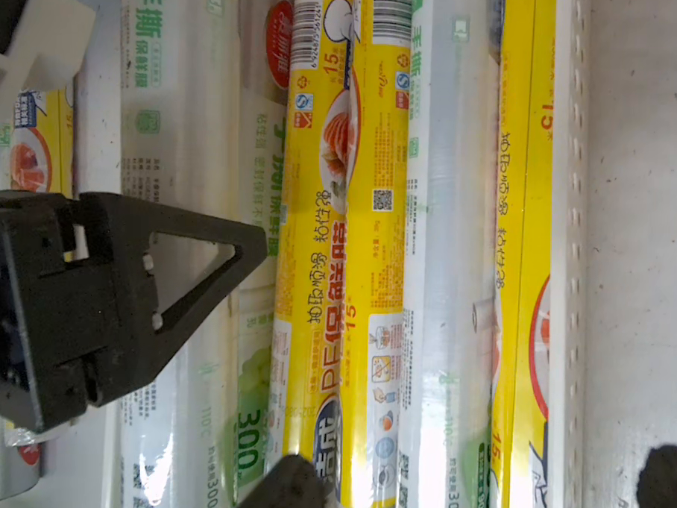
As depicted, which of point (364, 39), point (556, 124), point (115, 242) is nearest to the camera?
point (556, 124)

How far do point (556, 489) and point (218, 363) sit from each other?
17.8cm

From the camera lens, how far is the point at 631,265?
223mm

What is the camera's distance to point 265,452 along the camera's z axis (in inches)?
12.73

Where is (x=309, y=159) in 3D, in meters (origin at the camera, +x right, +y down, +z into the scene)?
(-0.014, -0.052, 0.299)

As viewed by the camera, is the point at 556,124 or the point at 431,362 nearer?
the point at 556,124

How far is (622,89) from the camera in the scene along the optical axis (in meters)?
0.22

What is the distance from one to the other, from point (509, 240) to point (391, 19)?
13.0 cm

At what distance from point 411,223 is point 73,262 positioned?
0.443 ft

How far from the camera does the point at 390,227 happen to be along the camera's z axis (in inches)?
10.66

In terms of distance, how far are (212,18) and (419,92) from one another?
10.3 cm

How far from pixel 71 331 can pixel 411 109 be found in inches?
6.39

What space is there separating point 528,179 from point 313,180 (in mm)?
130

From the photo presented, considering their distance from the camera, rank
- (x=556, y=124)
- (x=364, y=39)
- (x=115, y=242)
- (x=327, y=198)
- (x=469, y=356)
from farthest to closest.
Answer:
1. (x=327, y=198)
2. (x=364, y=39)
3. (x=469, y=356)
4. (x=115, y=242)
5. (x=556, y=124)

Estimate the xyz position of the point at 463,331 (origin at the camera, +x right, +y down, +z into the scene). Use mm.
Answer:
(61, 35, 240)

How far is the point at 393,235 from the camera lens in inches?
10.68

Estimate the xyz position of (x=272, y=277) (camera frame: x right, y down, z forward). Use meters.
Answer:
(-0.036, 0.012, 0.330)

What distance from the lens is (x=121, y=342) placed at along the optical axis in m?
0.21

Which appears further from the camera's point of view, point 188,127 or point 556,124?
point 188,127

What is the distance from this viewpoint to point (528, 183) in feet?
0.70

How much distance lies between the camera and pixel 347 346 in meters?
0.28

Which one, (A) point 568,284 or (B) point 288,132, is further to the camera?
(B) point 288,132

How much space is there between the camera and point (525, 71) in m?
0.21
